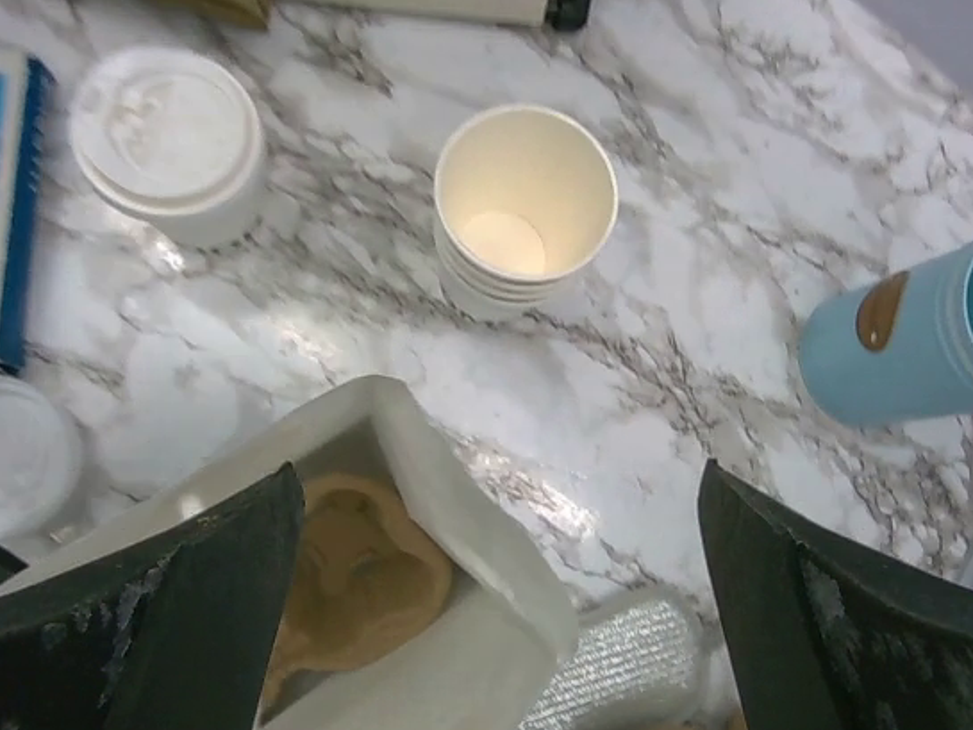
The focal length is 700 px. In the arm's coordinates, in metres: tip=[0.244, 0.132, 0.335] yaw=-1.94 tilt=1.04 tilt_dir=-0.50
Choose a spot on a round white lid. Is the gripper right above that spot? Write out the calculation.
Round white lid: at (161, 125)
Going straight down, the gripper lands at: (408, 494)
Gap right in the image ≈ -0.132 m
Gap up in the image ≈ 0.181 m
Image right, in the arm's axes = (cos(yaw), sin(yaw)) = (cos(-1.94), sin(-1.94)) = (-0.361, -0.933)
Image up, in the arm's axes = (-sin(yaw), cos(yaw)) = (0.933, -0.361)
Move = gap right * image right + gap up * image up = -0.132 * (-0.361, -0.933) + 0.181 * (0.933, -0.361) = (0.217, 0.058) m
New position = tip + move = (0.244, 0.132) + (0.217, 0.058) = (0.461, 0.190) m
Length of the move = sqrt(0.217^2 + 0.058^2) = 0.225 m
Lined up (within 0.02 m)? 0.225 >= 0.02, so no
